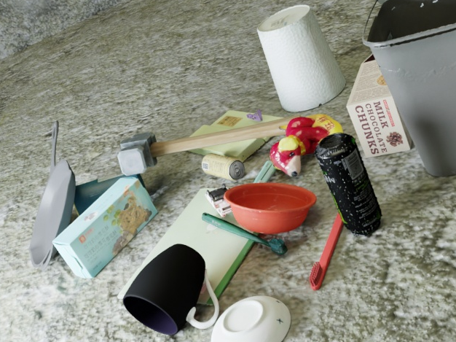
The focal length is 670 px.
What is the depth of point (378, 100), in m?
1.03
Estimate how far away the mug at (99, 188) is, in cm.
120.5
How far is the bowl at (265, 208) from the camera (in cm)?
94.3
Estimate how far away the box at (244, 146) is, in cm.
126.8
